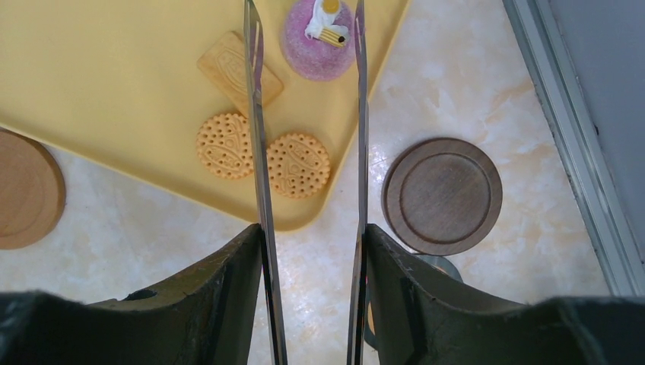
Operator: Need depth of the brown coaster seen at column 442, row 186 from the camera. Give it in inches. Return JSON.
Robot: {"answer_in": 9.7}
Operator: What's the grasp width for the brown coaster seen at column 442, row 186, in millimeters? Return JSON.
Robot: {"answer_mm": 90}
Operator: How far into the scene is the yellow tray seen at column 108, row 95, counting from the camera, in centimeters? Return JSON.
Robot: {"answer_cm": 23.8}
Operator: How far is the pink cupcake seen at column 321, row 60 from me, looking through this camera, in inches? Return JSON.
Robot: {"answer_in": 8.2}
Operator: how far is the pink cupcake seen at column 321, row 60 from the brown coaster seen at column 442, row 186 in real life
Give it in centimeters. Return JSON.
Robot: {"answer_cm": 12.7}
